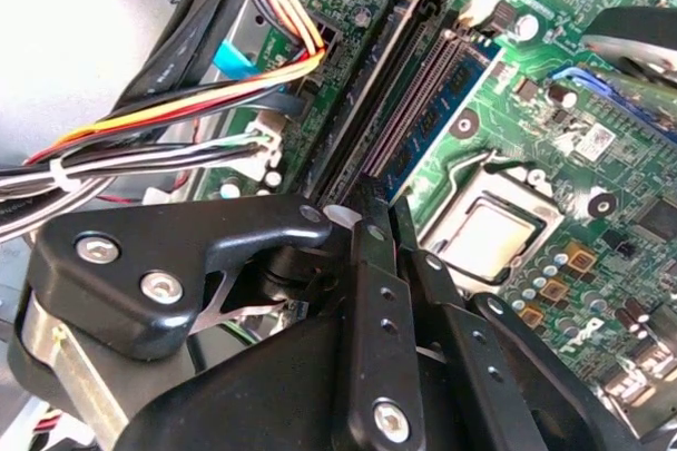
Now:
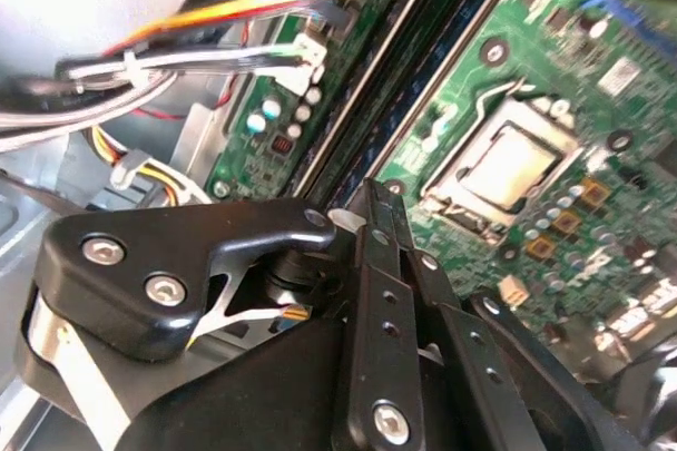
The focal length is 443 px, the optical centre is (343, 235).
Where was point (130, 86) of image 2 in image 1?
[61, 191]
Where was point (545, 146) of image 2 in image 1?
[524, 215]
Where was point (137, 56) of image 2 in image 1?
[66, 162]
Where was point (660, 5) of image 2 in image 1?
[632, 82]
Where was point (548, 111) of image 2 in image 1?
[524, 180]
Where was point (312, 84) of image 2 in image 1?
[270, 168]
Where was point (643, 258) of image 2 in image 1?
[637, 323]
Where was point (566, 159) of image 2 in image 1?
[547, 228]
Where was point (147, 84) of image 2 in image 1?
[81, 188]
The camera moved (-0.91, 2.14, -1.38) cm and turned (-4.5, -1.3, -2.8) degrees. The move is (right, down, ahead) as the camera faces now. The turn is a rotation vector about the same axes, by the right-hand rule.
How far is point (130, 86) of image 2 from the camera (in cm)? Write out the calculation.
In image 1: (61, 191)
Lens distortion: small
Corrected for the turn = (61, 191) rotated by (4.5, 1.3, 2.8) degrees = (75, 143)
Shift in y = 143 - 86 = 57 px
Pixels from centre = 143 - 235 = -92 px
Depth = (focal length * move down - pixels from centre * move ahead) / shift = (443 * 2.14 - (-92) * (-1.38)) / 57 = (948.02 - 126.96) / 57 = 821.06 / 57 = 14.4 cm
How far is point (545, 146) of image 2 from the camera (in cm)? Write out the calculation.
In image 1: (524, 215)
Lens distortion: small
Corrected for the turn = (524, 215) rotated by (4.5, 1.3, 2.8) degrees = (539, 189)
Shift in y = 189 - 146 = 43 px
Pixels from centre = 189 - 235 = -46 px
Depth = (focal length * move down - pixels from centre * move ahead) / shift = (443 * 2.14 - (-46) * (-1.38)) / 43 = (948.02 - 63.48) / 43 = 884.54 / 43 = 20.6 cm
